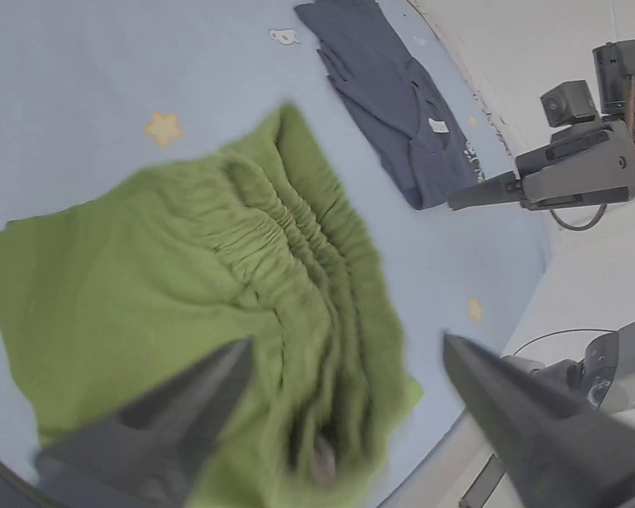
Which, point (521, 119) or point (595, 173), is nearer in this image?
point (595, 173)

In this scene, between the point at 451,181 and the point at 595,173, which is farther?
the point at 451,181

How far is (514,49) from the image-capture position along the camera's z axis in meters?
0.491

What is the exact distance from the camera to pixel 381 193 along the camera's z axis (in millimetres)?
352

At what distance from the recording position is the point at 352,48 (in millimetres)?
388

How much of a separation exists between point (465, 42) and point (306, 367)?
83.6 cm

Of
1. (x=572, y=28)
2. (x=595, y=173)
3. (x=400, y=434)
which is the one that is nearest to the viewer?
(x=595, y=173)

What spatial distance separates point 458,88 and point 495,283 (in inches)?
18.20

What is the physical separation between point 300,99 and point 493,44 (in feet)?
1.977

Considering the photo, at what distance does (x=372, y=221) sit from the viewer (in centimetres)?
33.4

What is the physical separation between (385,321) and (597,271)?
0.555 meters

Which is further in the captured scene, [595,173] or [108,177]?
[108,177]

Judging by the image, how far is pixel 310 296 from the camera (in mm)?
270

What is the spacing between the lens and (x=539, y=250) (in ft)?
1.751

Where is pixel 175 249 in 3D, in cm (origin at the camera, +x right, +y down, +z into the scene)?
(-11.3, 0.0, 22.2)

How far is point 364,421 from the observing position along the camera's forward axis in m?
0.247

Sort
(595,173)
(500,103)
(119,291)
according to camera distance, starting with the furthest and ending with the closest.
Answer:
(500,103) → (119,291) → (595,173)

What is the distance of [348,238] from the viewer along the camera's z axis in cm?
30.0

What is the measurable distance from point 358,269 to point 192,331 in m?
0.166

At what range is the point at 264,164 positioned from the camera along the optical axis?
0.266 metres

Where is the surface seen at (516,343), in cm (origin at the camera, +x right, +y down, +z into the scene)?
(32.1, 16.2, 41.5)

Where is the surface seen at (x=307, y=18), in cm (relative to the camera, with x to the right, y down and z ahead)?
(-2.4, -36.7, 36.1)

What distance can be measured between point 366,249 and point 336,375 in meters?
0.128
